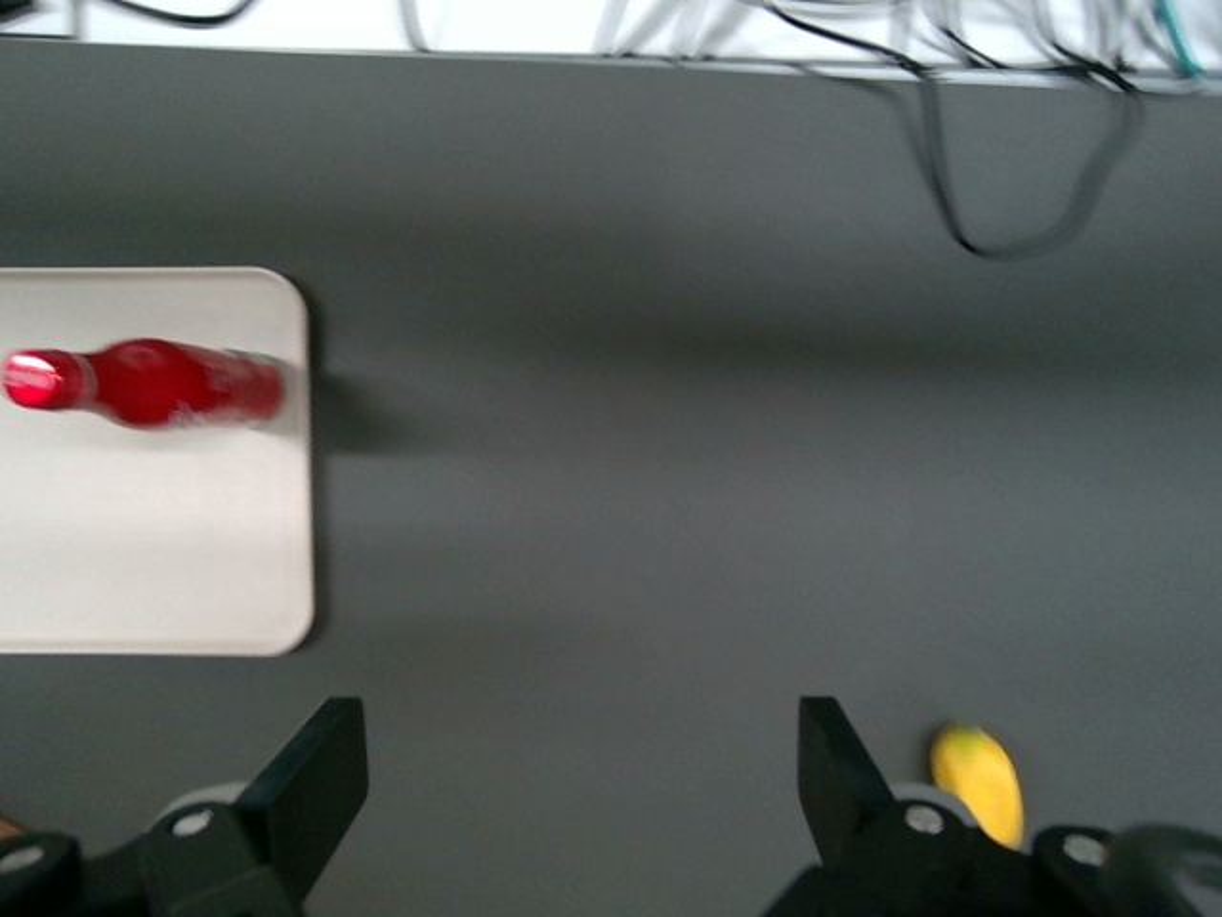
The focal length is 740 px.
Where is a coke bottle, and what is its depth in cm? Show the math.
Pixel: (146, 383)
Opposite edges: (144, 339), (144, 428)
Apparent span = 428 − 339 = 89 px
Actual span ≈ 4.8 cm
Distance from the camera = focal length × actual span ÷ apparent span = 740 × 4.8 ÷ 89 = 39.9 cm
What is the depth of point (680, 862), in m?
0.530
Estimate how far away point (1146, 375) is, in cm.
50.5
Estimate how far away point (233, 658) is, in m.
0.521
